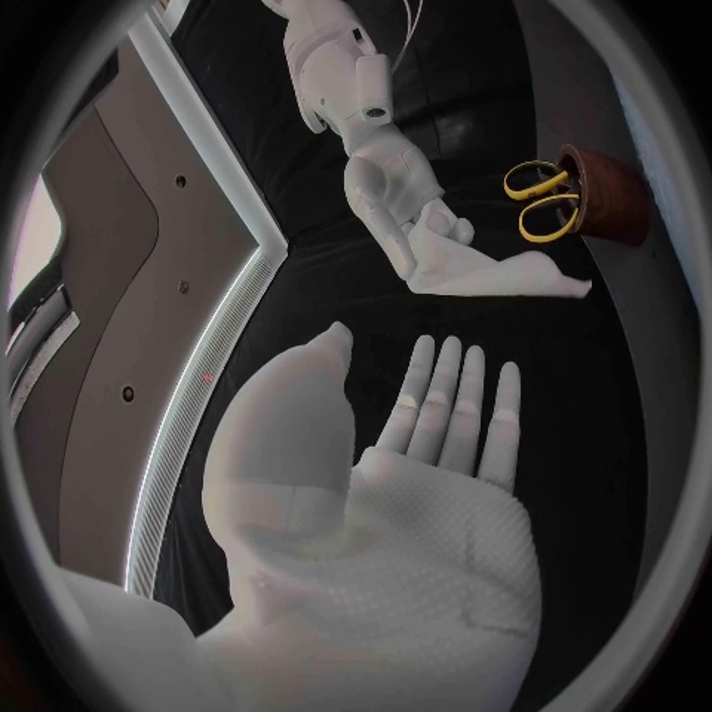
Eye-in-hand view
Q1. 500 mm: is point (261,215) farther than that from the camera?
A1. yes

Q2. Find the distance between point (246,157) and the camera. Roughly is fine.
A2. 1024 mm

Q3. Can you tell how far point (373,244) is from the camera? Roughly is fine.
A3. 1009 mm

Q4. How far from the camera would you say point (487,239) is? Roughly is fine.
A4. 663 mm

